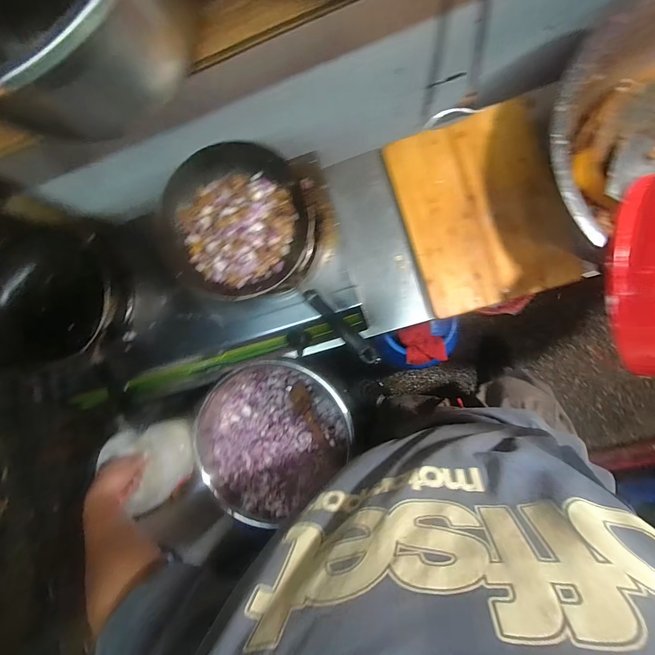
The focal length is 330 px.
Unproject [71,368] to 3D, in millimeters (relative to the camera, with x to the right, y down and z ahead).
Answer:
(-591, 95, 765)

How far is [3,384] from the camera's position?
68.0cm

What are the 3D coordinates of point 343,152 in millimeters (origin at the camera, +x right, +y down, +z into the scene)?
(50, -542, 1023)

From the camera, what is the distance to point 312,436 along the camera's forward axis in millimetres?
796

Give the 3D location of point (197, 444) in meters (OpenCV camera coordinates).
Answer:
(-0.311, 0.280, 0.791)

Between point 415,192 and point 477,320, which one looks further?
point 477,320

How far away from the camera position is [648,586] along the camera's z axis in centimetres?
20.9

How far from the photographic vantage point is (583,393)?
135.7 cm

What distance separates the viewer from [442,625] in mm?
207

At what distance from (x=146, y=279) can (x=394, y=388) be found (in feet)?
3.690

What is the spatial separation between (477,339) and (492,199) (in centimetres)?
91.5

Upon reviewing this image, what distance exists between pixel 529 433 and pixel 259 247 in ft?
1.713

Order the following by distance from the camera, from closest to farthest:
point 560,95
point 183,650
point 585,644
1. point 585,644
2. point 183,650
3. point 560,95

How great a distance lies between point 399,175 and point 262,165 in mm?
292

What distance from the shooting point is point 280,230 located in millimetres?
609

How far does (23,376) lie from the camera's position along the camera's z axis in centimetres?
70.5

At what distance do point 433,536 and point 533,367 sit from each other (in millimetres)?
1392

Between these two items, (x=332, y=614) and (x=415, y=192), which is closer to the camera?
(x=332, y=614)

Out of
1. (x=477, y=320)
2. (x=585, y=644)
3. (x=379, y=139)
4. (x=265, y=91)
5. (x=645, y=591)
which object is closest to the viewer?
(x=585, y=644)

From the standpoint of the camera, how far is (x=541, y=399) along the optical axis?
65.7 cm

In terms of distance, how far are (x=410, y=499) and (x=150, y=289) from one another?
69.1cm

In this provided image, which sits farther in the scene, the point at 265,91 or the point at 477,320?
the point at 477,320

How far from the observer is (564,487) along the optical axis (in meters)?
0.321
